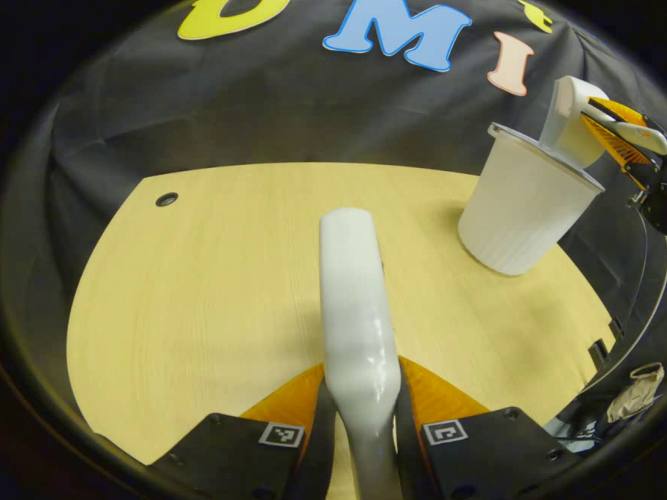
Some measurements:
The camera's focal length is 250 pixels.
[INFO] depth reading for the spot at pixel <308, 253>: 0.404 meters
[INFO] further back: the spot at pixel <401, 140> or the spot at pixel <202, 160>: the spot at pixel <401, 140>
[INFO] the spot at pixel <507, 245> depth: 0.357 meters
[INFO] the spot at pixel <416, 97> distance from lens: 0.552 meters
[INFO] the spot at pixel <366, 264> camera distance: 0.135 meters
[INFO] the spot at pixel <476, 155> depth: 0.749 meters
